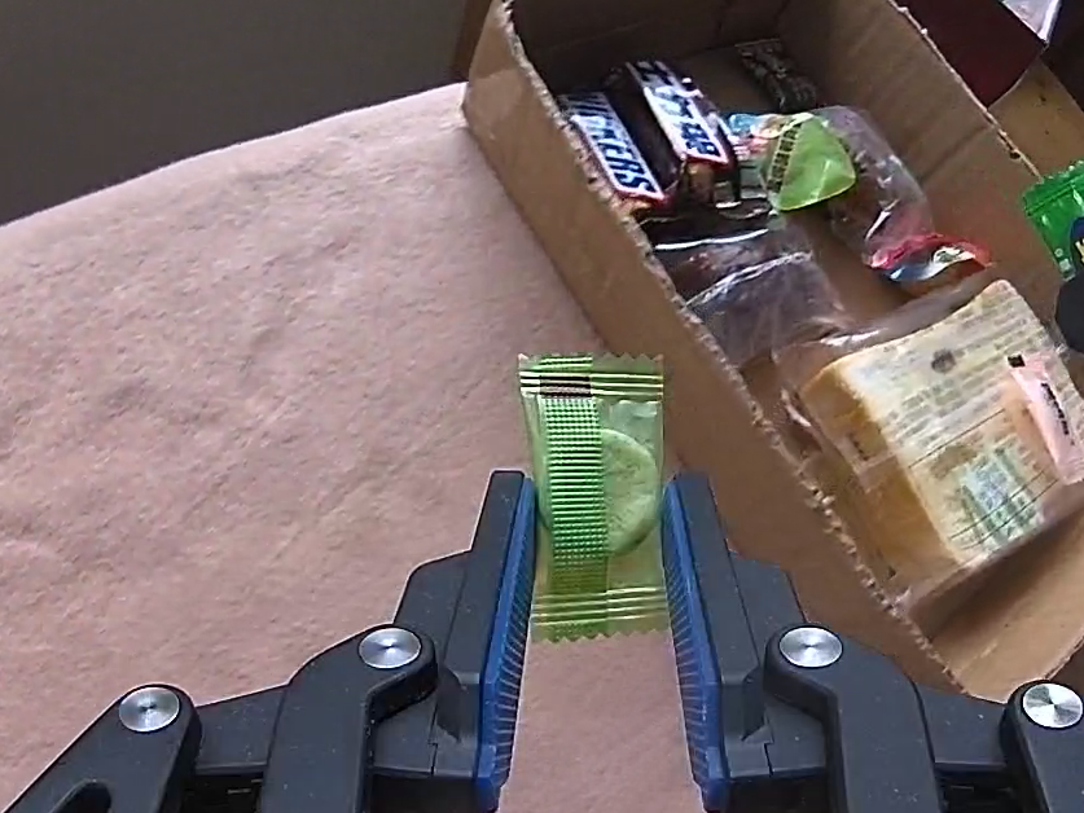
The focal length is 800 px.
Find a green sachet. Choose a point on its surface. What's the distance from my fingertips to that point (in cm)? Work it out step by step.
Where the fingertips would meet: at (597, 499), depth: about 13.1 cm
Green sachet: at (596, 506), depth: about 12.5 cm
Ahead = object depth - fingertip depth = 12.5 - 13.1 = -0.6 cm
Right of the fingertips: about 0.0 cm
Down from the fingertips: about 0.0 cm
Distance = sqrt(ahead^2 + right^2 + down^2) = sqrt((-0.6)^2 + 0.0^2 + 0.0^2) = 0.6 cm
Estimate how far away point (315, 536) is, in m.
0.20
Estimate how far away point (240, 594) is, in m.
0.18
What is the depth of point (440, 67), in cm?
96.6
